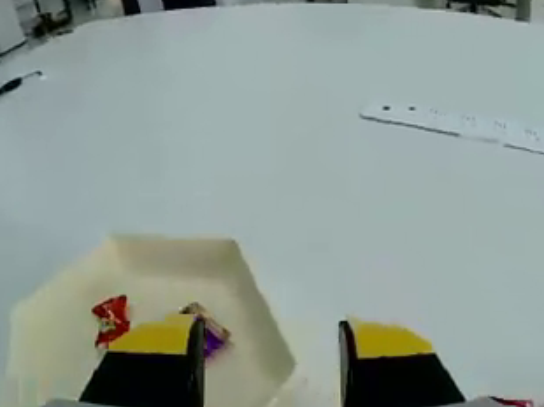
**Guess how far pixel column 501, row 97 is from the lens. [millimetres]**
423 millimetres

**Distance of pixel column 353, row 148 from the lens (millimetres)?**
389 millimetres

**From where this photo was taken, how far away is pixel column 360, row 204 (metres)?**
0.322 metres

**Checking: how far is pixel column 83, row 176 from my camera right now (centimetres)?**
42.5 centimetres

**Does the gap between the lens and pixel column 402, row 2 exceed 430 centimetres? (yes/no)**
no

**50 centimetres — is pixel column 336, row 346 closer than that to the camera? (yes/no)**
yes

